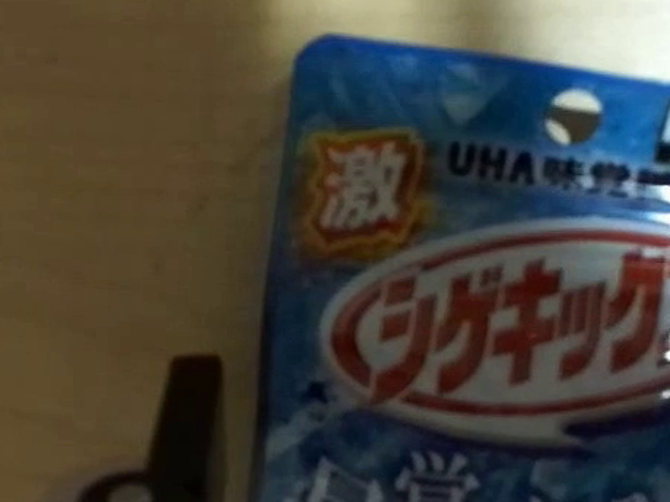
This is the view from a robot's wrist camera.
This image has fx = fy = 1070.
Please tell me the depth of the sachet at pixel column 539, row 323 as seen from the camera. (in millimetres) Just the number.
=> 161
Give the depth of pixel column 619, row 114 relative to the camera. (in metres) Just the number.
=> 0.159
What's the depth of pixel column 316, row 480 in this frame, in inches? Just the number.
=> 6.5
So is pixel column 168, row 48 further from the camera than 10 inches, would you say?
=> No.
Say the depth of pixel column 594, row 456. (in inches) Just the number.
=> 6.3
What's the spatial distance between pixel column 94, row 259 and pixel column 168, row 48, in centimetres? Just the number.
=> 3.7
